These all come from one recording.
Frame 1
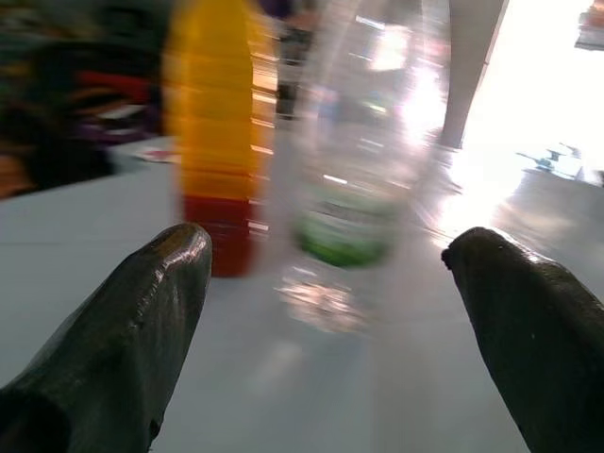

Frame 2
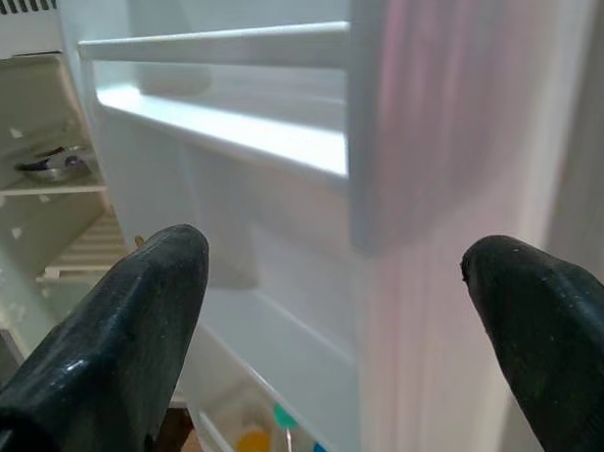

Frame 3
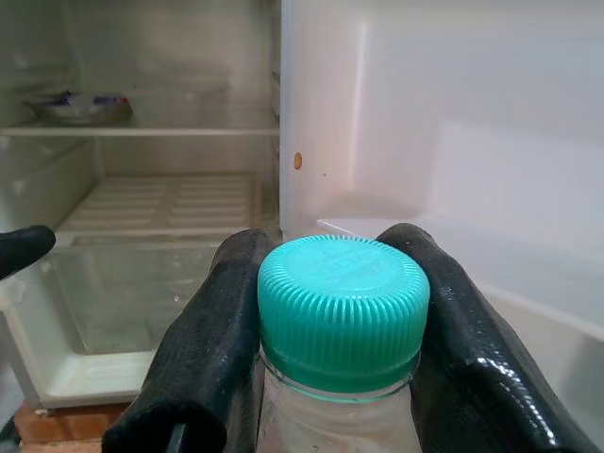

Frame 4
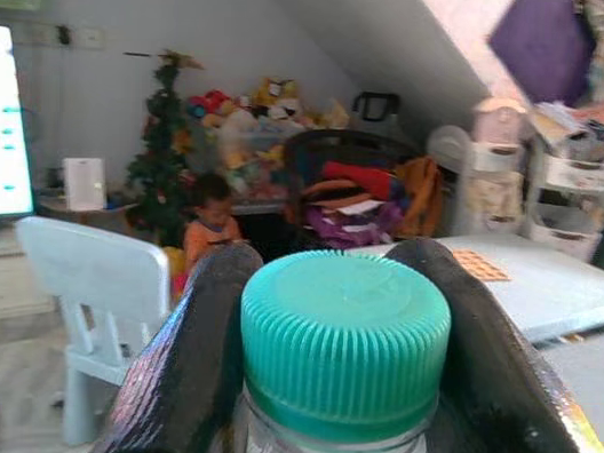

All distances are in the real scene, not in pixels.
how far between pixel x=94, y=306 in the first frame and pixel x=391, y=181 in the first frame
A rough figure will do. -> Around 15 cm.
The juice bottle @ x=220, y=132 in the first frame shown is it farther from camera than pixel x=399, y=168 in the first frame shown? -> Yes.
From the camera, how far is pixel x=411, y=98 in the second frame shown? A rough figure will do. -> Around 12 cm.
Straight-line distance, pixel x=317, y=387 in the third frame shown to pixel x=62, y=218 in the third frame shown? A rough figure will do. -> Around 69 cm.
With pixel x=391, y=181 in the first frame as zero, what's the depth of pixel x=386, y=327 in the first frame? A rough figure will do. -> Around 6 cm.
